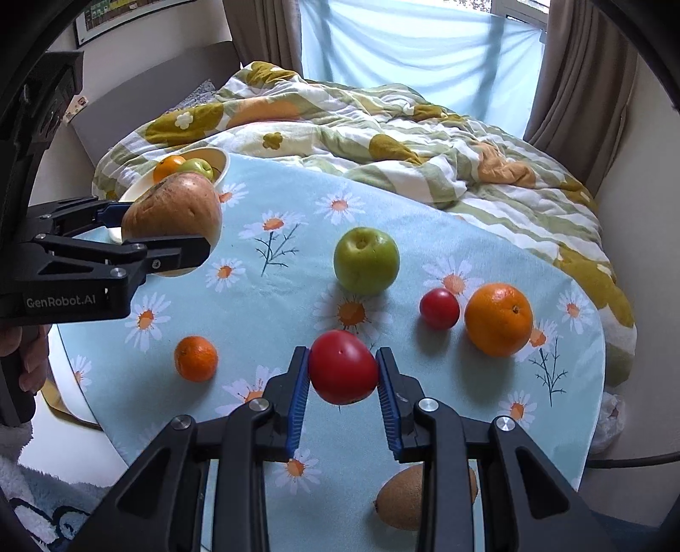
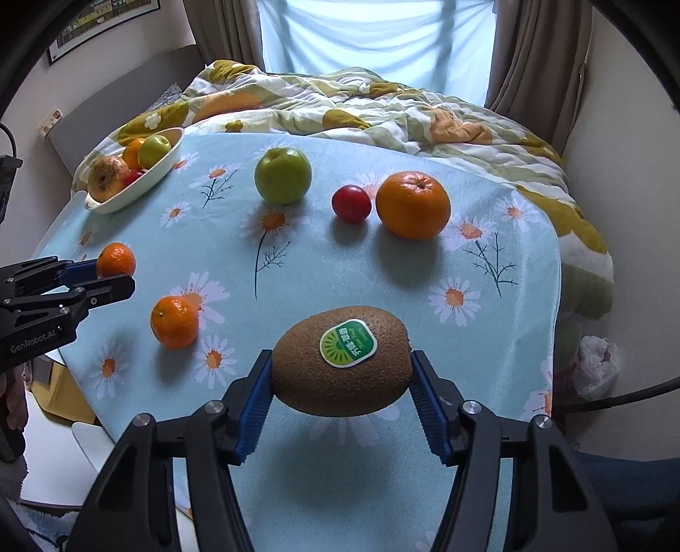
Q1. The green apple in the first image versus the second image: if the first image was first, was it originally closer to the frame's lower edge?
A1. yes

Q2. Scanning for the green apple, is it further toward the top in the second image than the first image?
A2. yes

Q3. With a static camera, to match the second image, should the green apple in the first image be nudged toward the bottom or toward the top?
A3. toward the top

